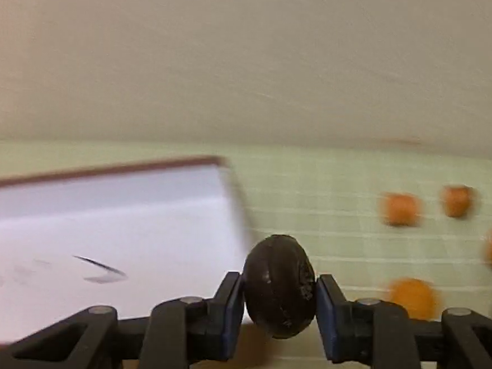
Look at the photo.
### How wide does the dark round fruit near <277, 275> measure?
I'd estimate 2.5 centimetres.

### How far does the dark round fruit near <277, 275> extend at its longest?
Estimated 3.6 centimetres.

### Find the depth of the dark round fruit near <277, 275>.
Close to 13.8 centimetres.

